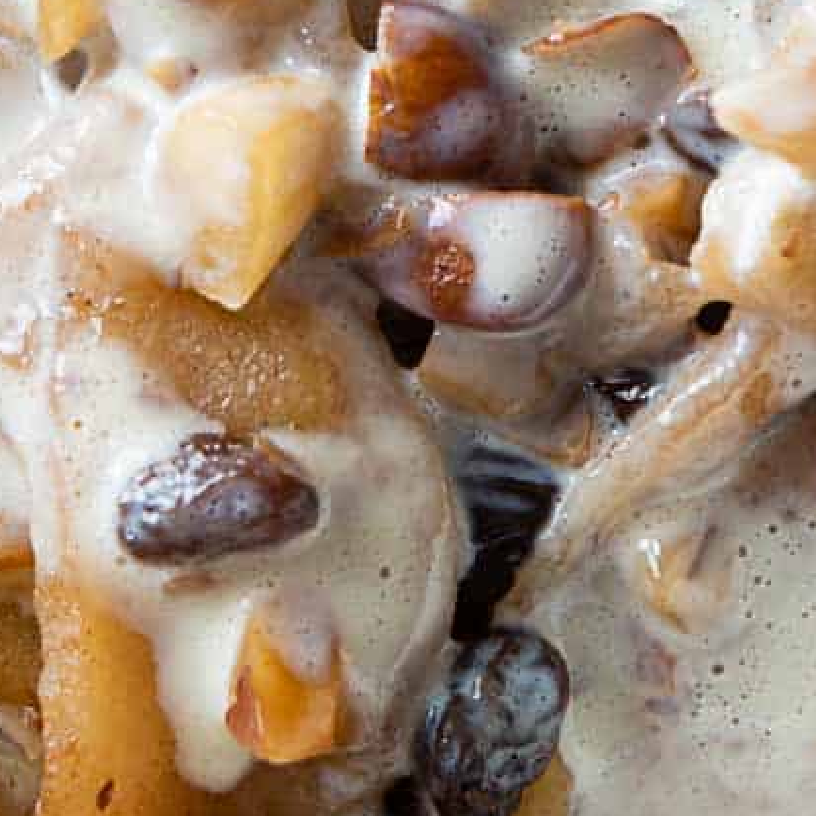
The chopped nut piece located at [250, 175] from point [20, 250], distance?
16mm.

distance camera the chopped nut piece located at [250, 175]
303mm.

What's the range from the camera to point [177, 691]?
311mm.

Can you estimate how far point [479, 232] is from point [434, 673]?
29mm.

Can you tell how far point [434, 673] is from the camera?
315mm.

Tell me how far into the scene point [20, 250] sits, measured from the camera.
311mm.

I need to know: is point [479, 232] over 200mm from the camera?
Yes.

